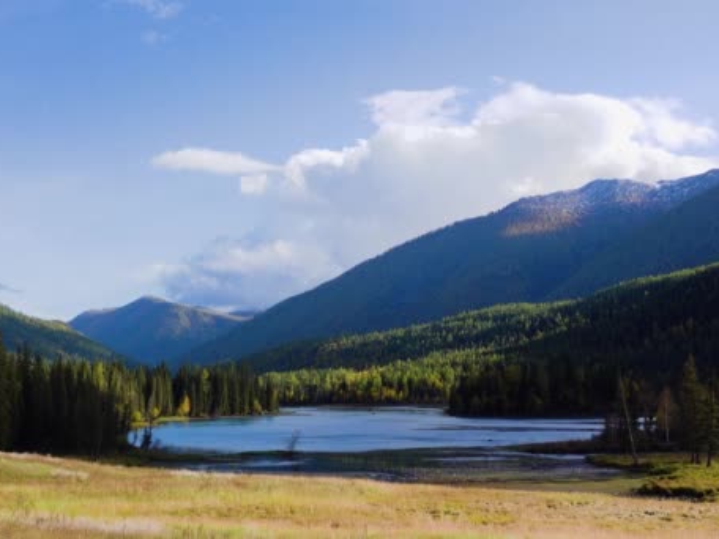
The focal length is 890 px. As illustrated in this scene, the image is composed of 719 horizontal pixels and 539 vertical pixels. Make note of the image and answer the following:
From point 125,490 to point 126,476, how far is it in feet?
46.9

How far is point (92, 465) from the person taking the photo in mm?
74627

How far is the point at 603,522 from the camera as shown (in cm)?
4605

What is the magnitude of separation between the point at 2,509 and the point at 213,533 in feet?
46.4

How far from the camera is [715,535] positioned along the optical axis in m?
40.1

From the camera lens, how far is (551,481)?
79963mm

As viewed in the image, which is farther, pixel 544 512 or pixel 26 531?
pixel 544 512

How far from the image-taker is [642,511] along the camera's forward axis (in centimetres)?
5316

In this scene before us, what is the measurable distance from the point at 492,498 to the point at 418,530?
25.2m

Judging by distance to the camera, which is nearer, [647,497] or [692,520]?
[692,520]

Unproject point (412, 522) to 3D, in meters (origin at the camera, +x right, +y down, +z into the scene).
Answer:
(2.42, 11.64, 41.26)

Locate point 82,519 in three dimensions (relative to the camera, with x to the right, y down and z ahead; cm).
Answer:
(-982, 887, 3128)

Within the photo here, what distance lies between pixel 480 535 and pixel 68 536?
49.5 ft

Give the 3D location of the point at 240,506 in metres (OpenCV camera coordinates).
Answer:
(-6.29, 12.53, 46.91)

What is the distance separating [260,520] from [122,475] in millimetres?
31742

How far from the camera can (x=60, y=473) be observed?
211 ft

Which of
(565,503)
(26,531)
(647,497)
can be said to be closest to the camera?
(26,531)

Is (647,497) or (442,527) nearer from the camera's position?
(442,527)

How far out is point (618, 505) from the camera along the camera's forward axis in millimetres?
57031

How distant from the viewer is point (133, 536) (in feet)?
79.4

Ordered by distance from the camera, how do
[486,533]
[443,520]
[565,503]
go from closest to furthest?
1. [486,533]
2. [443,520]
3. [565,503]

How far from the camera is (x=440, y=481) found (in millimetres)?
78992

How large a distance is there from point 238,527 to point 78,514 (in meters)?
9.55
